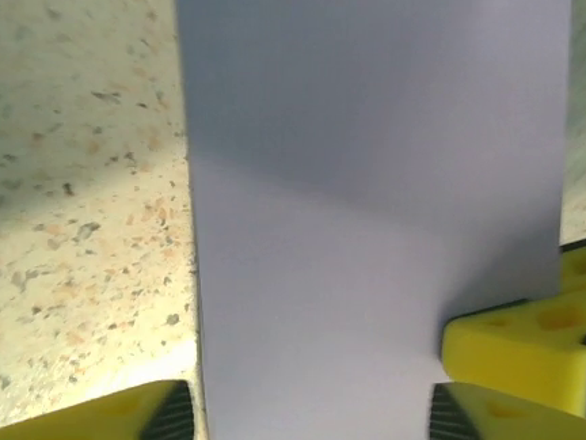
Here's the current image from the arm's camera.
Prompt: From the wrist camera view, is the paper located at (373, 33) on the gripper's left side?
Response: Nope.

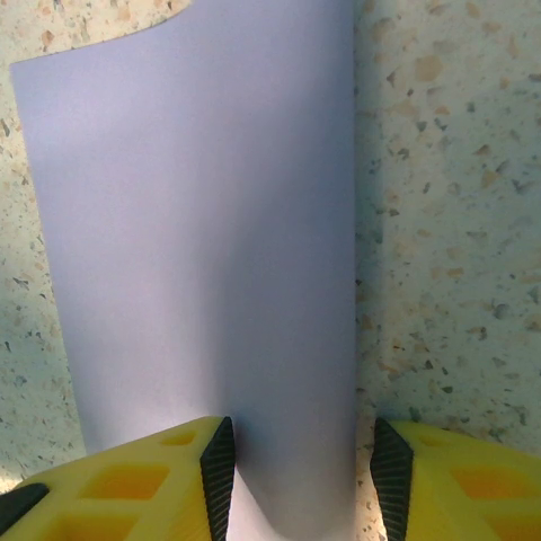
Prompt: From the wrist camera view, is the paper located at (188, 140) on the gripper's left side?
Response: Yep.

